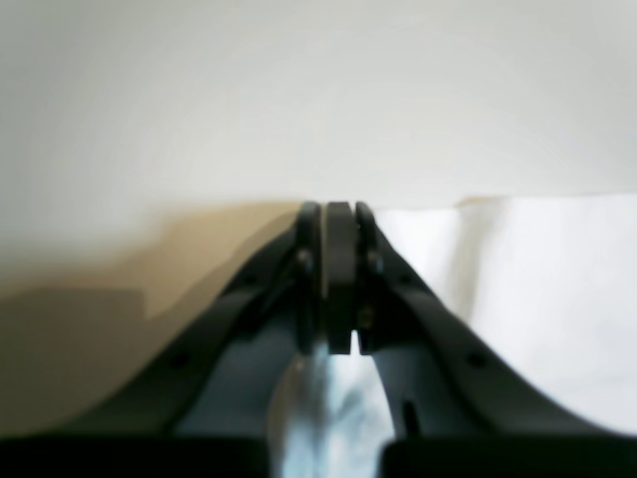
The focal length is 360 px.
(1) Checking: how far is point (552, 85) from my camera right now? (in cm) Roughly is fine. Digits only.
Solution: 14
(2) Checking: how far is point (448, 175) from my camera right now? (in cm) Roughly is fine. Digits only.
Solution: 13
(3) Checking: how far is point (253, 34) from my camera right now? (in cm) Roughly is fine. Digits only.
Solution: 13
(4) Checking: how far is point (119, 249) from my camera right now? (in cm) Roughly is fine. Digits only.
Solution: 12
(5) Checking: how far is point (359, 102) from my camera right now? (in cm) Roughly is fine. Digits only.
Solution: 13
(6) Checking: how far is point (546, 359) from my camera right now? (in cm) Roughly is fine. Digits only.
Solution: 14
